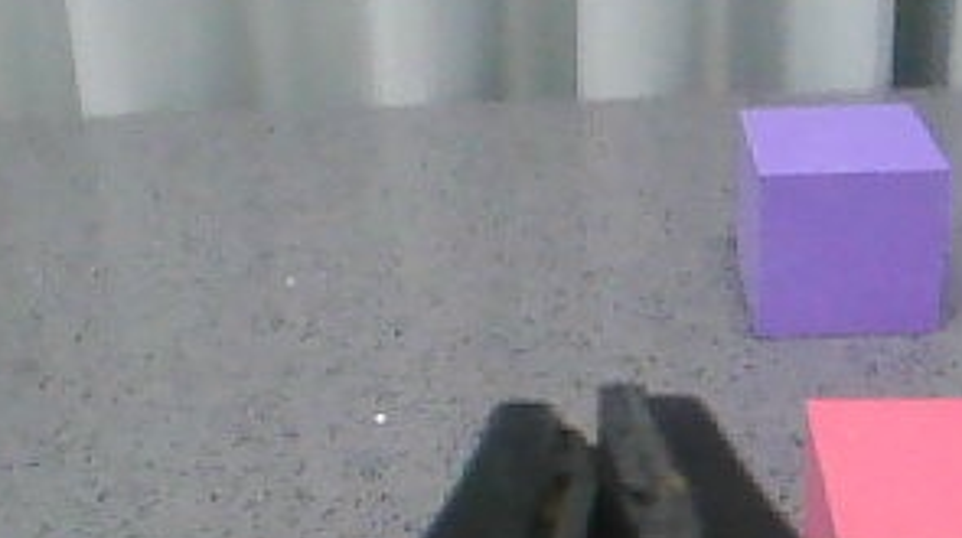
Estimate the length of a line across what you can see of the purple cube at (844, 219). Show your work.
True size: about 7.9 cm
Edges: (844, 105), (844, 334)
Size in the image = 334 - 105 = 229 px
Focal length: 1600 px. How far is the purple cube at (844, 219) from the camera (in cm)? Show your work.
Distance from the camera = focal length * true size / size in the image = 1600 * 7.9 / 229 = 55.2 cm
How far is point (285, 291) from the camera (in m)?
0.570
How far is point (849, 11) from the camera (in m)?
0.747
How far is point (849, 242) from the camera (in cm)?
51.4
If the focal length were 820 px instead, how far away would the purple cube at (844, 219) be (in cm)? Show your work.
Distance from the camera = focal length * true size / size in the image = 820 * 7.9 / 229 = 28.3 cm
